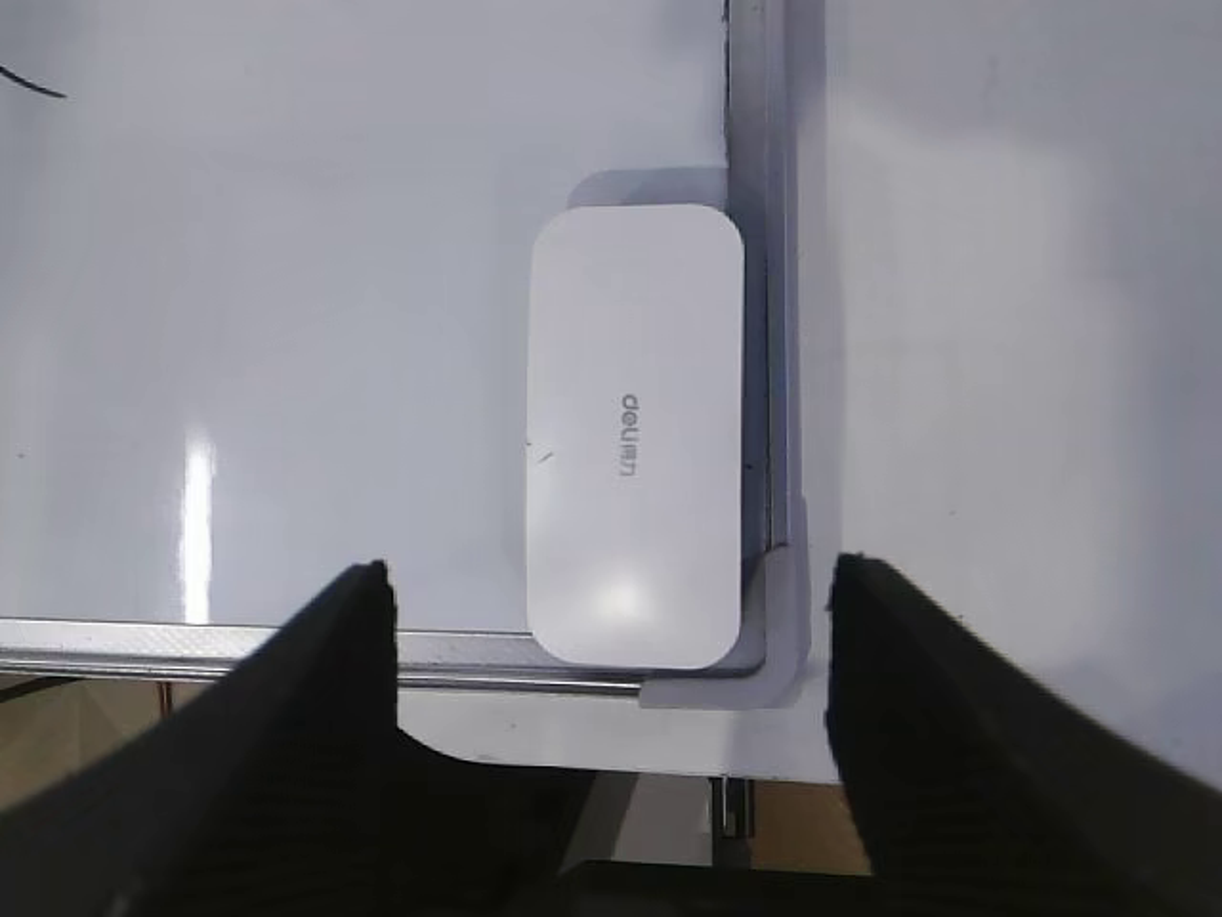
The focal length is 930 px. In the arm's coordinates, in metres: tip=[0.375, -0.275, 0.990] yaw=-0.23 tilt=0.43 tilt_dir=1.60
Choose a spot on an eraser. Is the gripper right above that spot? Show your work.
Eraser: at (634, 436)
Spot straight below the gripper: (656, 508)
Gap right in the image ≈ -0.007 m
Gap up in the image ≈ 0.020 m
Image right, in the arm's axes = (cos(yaw), sin(yaw)) = (cos(-0.23), sin(-0.23)) = (0.974, -0.228)
Image up, in the arm's axes = (-sin(yaw), cos(yaw)) = (0.228, 0.974)
Move = gap right * image right + gap up * image up = -0.007 * (0.974, -0.228) + 0.020 * (0.228, 0.974) = (-0.002, 0.021) m
Target = tip + move = (0.375, -0.275) + (-0.002, 0.021) = (0.373, -0.254) m
Length of the move = sqrt((-0.002)^2 + 0.021^2) = 0.021 m
Lined up (within 0.02 m)? 0.021 >= 0.02, so no
